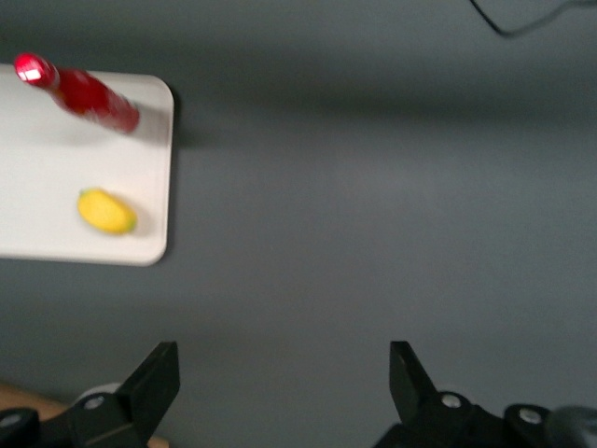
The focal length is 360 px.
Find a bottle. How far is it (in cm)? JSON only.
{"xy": [76, 91], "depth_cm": 38.5}
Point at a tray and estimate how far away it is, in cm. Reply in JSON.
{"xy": [57, 154], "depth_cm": 52.0}
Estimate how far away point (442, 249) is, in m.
0.552
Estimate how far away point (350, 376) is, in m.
0.552
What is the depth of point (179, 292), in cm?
53.5
